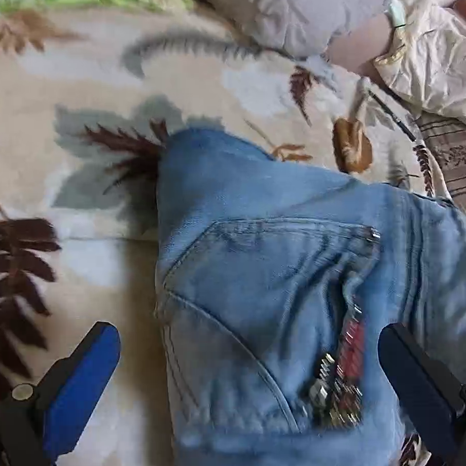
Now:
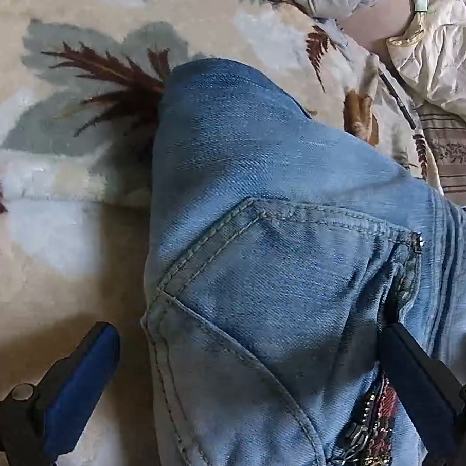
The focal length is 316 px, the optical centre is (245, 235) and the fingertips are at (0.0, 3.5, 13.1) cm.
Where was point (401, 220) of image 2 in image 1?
[354, 219]
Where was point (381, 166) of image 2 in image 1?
[330, 181]
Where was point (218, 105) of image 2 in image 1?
[192, 161]
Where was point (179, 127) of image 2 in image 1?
[171, 180]
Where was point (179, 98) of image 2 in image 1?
[169, 159]
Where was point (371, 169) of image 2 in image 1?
[318, 185]
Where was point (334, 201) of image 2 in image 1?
[281, 214]
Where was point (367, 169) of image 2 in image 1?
[314, 186]
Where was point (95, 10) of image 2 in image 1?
[105, 94]
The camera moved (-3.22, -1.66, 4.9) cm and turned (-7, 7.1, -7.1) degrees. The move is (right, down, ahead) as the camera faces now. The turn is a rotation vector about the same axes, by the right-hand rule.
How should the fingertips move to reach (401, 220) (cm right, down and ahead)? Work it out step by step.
In image 1: (354, 219)
Lens distortion: too large to triangulate
Depth by eye ≈ 12.8 cm
Right of the camera ≈ 6.9 cm
Down from the camera ≈ -0.7 cm
From the fingertips = (right, down, depth) - fingertips = (6.9, -0.7, 12.8) - (0.0, 3.5, 13.1) = (6.9, -4.2, -0.3) cm
Between the fingers? no
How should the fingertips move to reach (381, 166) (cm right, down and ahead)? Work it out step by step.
In image 1: (330, 181)
Lens distortion: too large to triangulate
Depth by eye ≈ 13.4 cm
Right of the camera ≈ 6.3 cm
Down from the camera ≈ -3.2 cm
From the fingertips = (right, down, depth) - fingertips = (6.3, -3.2, 13.4) - (0.0, 3.5, 13.1) = (6.3, -6.7, 0.3) cm
Between the fingers? no
